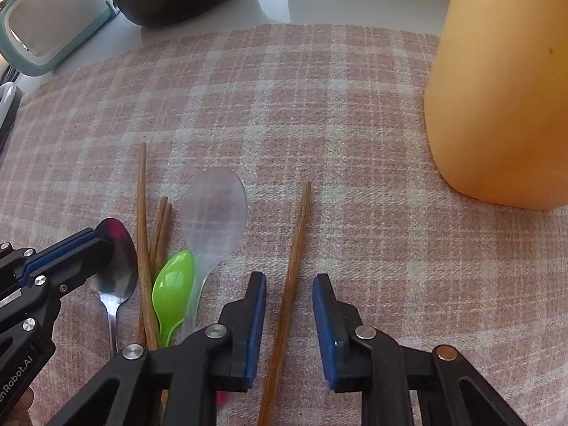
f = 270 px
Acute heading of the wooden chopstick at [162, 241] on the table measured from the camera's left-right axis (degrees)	85
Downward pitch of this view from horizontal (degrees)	73
